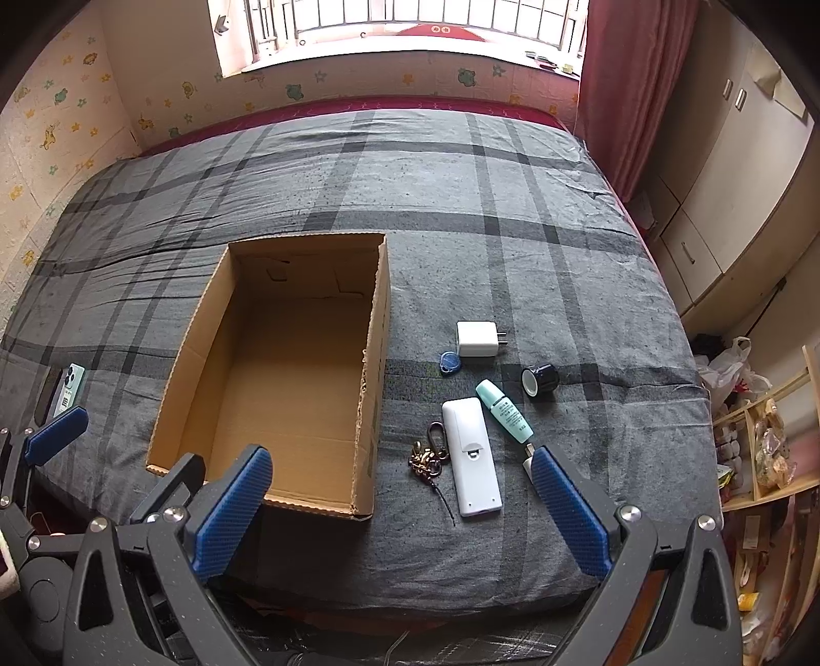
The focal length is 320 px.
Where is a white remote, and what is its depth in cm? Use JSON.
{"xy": [474, 470], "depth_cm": 32.2}
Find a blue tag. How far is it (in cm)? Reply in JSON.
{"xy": [451, 361], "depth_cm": 39.4}
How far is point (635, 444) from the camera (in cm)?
32.6
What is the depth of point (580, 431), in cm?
34.4
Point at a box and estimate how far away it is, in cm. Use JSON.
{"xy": [280, 361], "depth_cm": 39.8}
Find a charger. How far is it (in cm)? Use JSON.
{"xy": [476, 338], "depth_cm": 38.9}
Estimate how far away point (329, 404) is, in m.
0.370
